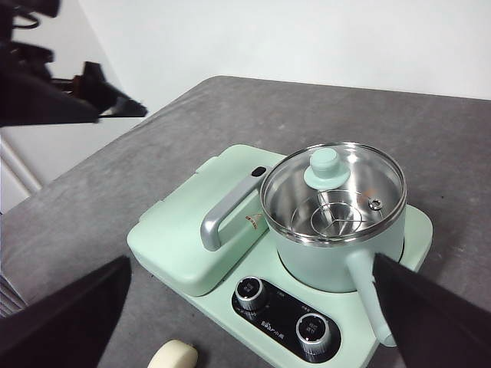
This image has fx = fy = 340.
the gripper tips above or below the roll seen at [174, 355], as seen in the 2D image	above
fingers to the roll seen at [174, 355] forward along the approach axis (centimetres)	19.2
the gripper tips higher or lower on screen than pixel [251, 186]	lower
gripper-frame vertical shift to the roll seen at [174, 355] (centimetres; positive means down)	+25.2
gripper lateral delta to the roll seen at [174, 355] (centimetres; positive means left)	+8.8
